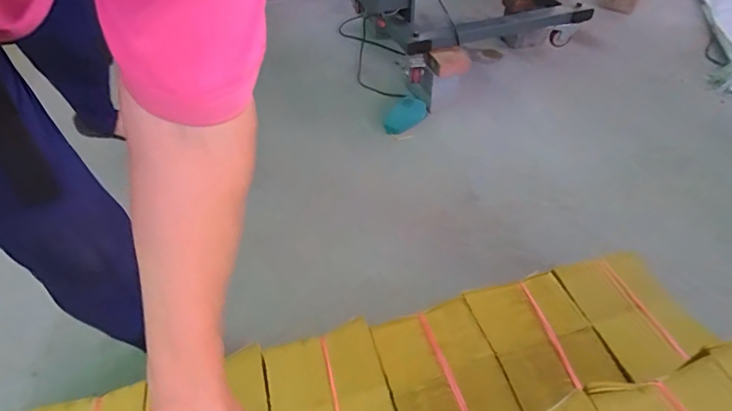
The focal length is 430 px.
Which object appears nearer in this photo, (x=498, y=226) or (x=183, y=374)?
(x=183, y=374)

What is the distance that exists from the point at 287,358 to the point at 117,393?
23.4 cm

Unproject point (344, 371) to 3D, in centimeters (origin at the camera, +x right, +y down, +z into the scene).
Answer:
(-3.1, 23.6, 61.6)

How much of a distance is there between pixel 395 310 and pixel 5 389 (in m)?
0.797

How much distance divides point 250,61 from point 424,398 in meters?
0.490

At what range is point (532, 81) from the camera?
155.7 centimetres

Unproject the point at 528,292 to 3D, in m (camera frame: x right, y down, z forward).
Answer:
(0.262, 0.140, 0.698)

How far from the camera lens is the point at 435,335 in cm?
64.3

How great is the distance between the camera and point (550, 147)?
4.977 ft

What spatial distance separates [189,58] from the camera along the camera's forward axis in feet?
0.810

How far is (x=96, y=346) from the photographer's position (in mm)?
883

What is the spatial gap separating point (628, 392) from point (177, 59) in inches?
21.17

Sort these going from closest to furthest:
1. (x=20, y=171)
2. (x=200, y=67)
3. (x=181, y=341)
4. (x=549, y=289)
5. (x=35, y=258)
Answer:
(x=200, y=67) → (x=181, y=341) → (x=20, y=171) → (x=35, y=258) → (x=549, y=289)

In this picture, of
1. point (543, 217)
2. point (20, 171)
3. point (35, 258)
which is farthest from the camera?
point (543, 217)

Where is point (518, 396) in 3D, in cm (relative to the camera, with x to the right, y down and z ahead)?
(20.4, 25.7, 58.2)

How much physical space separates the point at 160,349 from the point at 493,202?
1.008 meters

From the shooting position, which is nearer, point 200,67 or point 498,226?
point 200,67

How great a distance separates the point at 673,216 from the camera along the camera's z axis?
4.387 feet

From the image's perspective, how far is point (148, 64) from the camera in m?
0.242

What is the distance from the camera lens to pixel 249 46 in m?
0.267

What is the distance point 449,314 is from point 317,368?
21.5cm

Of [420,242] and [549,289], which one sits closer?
[549,289]

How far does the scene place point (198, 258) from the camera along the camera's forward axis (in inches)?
12.47
